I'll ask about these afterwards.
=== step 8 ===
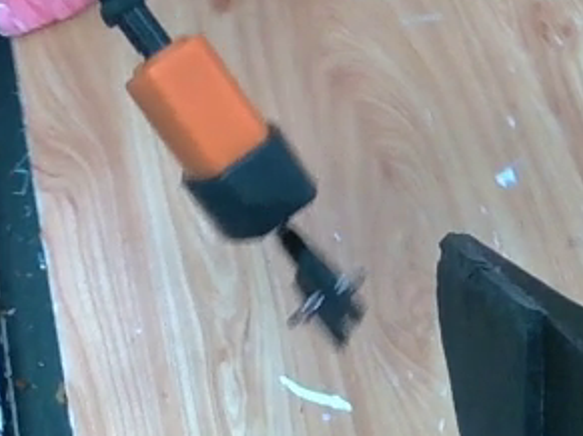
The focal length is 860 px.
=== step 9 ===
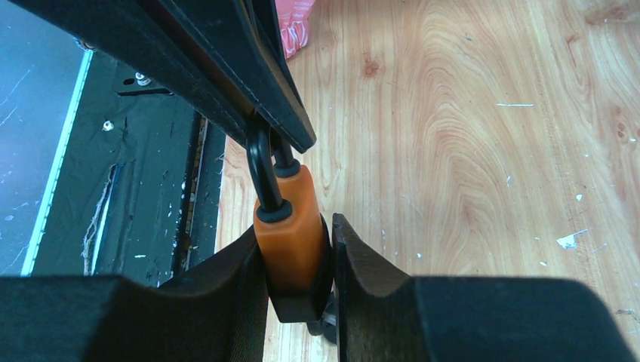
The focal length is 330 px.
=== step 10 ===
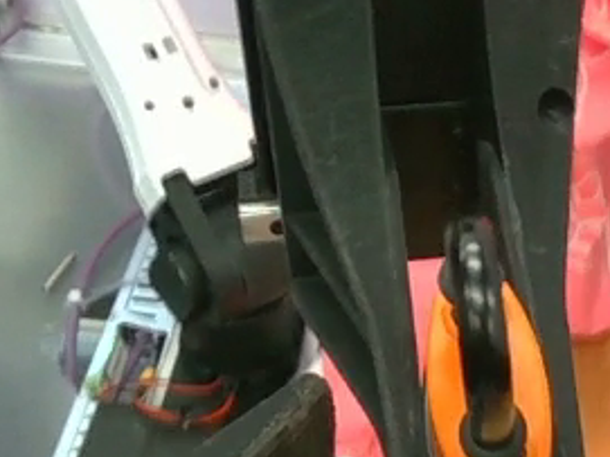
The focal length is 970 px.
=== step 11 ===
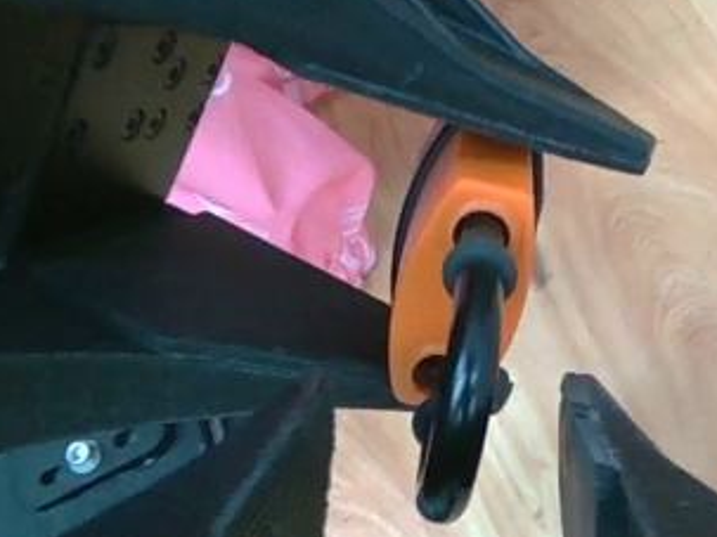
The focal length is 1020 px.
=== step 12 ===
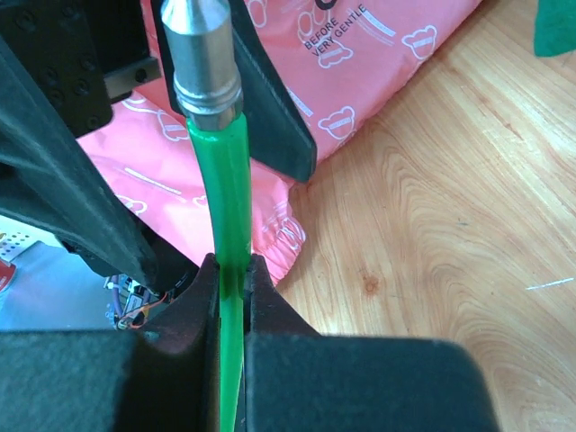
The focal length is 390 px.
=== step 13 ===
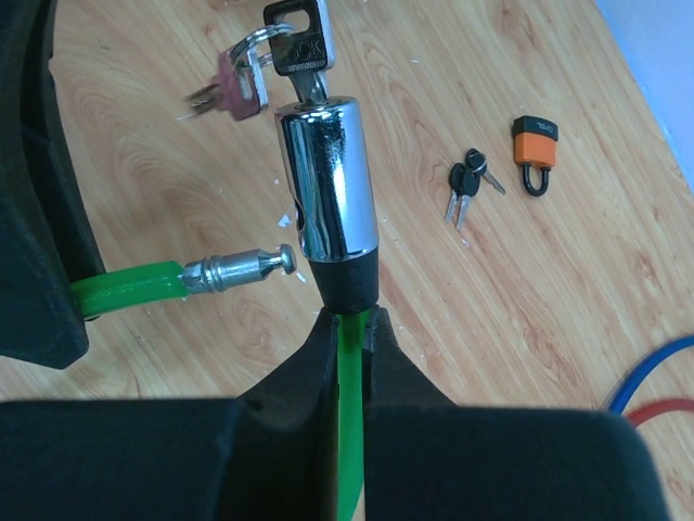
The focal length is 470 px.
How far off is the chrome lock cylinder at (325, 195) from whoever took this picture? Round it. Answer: 12 cm.
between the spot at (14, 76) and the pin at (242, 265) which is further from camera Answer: The pin at (242, 265).
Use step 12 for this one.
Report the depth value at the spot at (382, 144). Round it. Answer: 36 cm.
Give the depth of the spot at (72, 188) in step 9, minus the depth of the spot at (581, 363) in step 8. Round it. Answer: 17 cm.
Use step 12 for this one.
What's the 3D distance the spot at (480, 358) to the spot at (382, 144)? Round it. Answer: 20 cm.
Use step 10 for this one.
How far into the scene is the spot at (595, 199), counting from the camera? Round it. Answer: 54 cm.
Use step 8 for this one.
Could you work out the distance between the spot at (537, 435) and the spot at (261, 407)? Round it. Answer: 30 cm.
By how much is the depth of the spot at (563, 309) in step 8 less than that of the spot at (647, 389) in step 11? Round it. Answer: 26 cm.
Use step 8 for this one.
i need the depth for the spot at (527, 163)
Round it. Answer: 42 cm.
